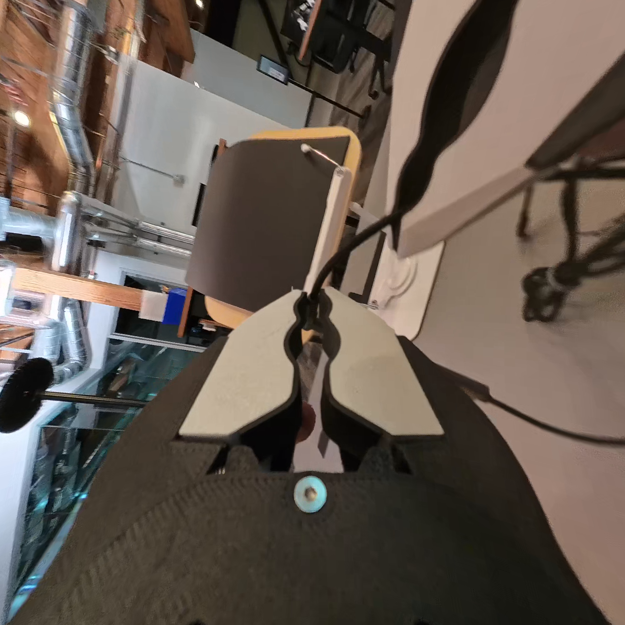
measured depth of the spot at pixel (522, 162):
6.3 cm.
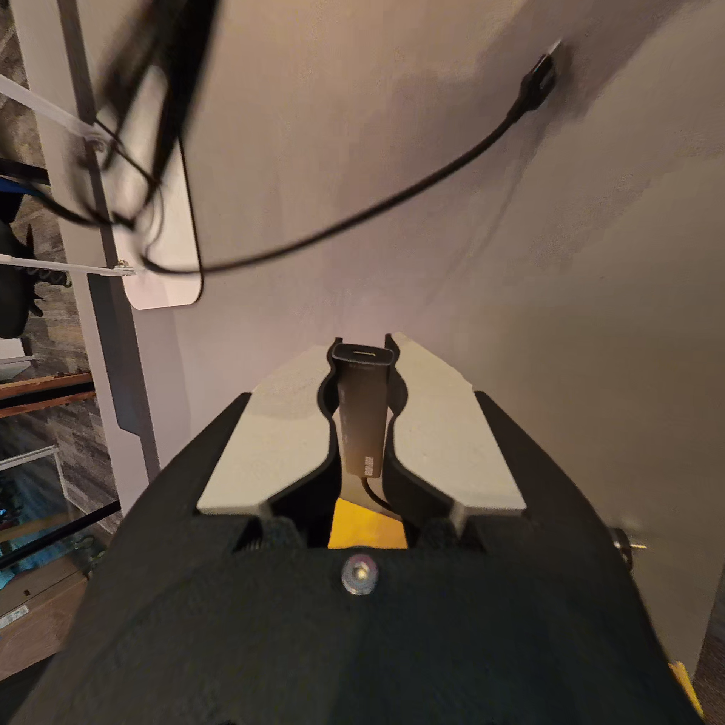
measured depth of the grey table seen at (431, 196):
19.3 cm.
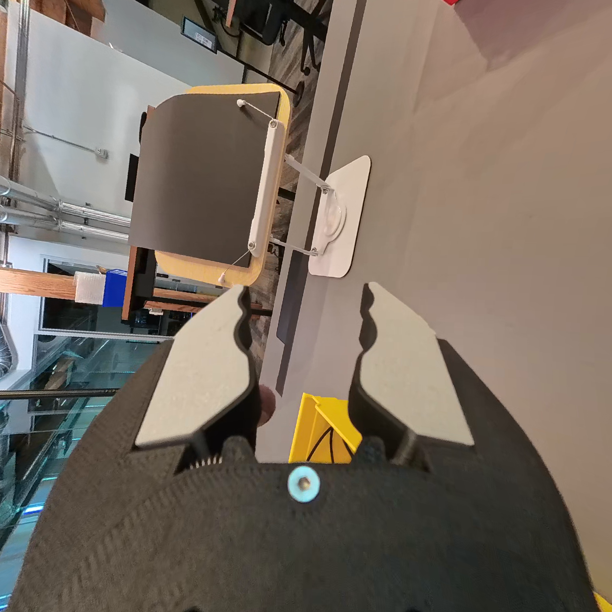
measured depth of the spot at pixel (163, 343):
8.8 cm.
